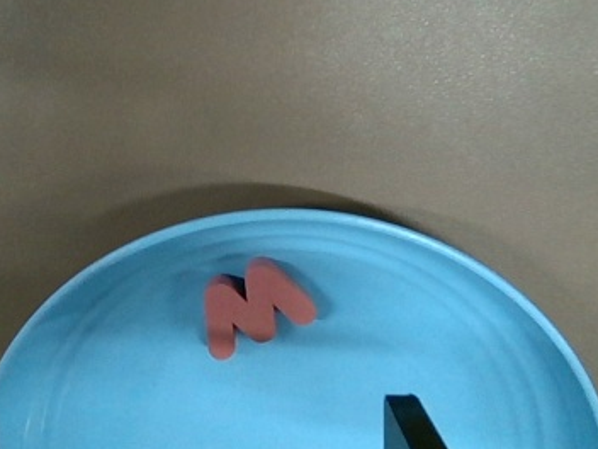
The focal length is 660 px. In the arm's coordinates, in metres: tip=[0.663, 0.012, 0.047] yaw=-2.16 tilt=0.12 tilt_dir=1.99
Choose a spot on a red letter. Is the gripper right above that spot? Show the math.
Red letter: at (255, 310)
Where the gripper would land: (207, 326)
Error right in the picture ≈ 0.016 m
Error up in the picture ≈ 0.006 m
Picture right, in the arm's axes = (cos(yaw), sin(yaw)) = (cos(-2.16), sin(-2.16)) = (-0.556, -0.831)
Picture up, in the arm's axes = (-sin(yaw), cos(yaw)) = (0.831, -0.556)
Move = error right * picture right + error up * picture up = 0.016 * (-0.556, -0.831) + 0.006 * (0.831, -0.556) = (-0.004, -0.017) m
New position = tip + move = (0.663, 0.012) + (-0.004, -0.017) = (0.659, -0.005) m
Distance to move = sqrt((-0.004)^2 + (-0.017)^2) = 0.017 m
Lined up (within 0.02 m)? 0.017 < 0.02, so yes
